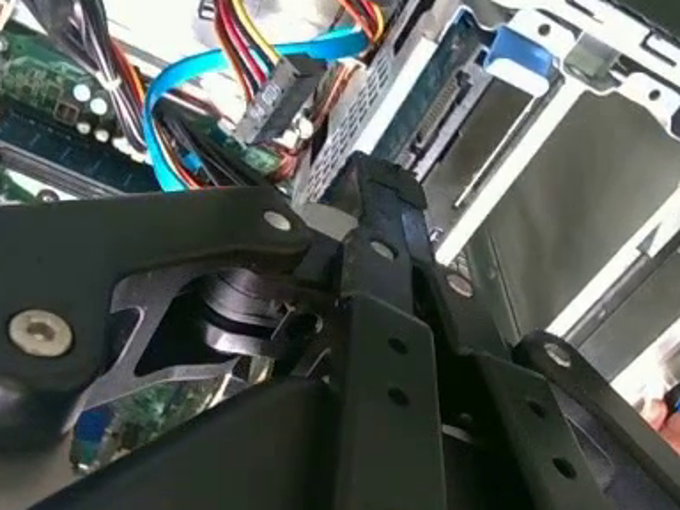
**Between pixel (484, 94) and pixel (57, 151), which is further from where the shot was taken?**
pixel (57, 151)

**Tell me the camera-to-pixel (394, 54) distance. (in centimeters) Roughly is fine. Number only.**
22

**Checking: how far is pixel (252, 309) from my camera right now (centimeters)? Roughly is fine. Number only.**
11

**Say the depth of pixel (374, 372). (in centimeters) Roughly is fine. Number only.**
8

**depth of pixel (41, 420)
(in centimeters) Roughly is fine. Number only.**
7

